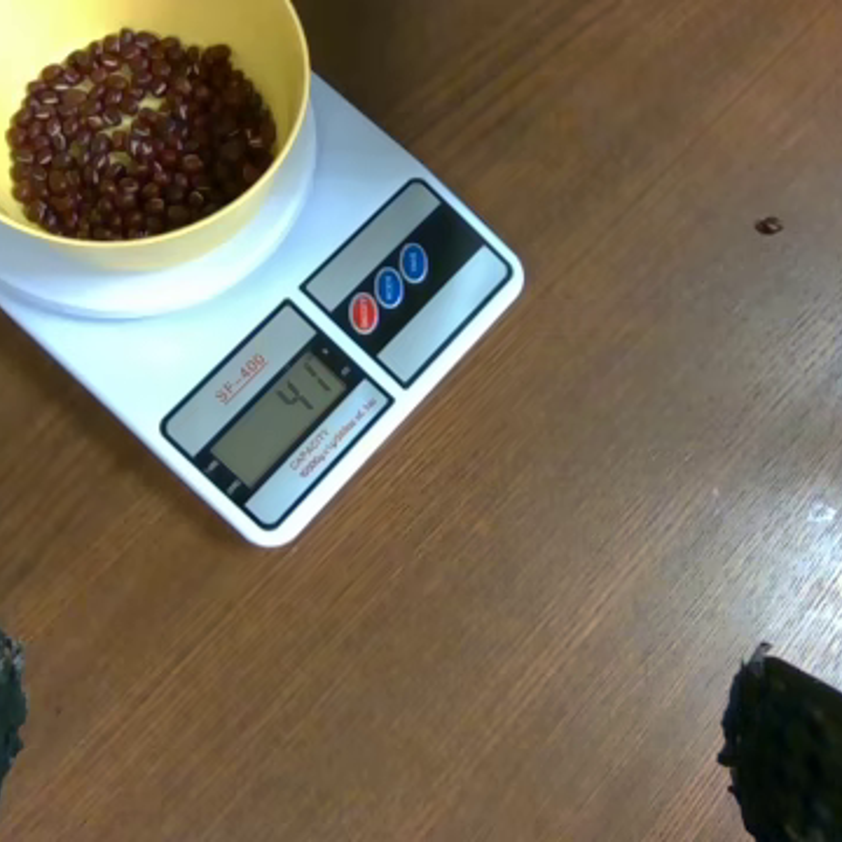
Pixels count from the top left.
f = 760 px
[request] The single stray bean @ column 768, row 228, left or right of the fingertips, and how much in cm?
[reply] Approximately 17.2 cm to the right.
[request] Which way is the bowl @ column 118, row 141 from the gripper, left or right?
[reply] For the bowl @ column 118, row 141, it's left.
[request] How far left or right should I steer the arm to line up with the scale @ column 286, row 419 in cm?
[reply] That's 3.6 cm to the left.
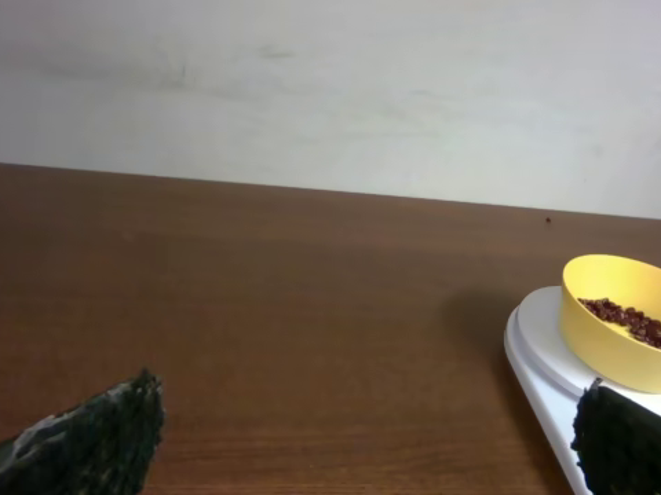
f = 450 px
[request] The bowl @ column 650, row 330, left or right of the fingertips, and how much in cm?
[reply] Approximately 21.6 cm to the right.
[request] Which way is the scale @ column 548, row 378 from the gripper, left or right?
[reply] For the scale, it's right.
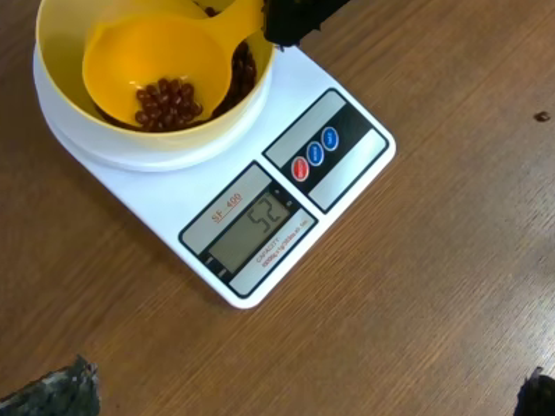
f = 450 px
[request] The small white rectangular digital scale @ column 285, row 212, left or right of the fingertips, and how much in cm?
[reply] Approximately 1.8 cm to the left.
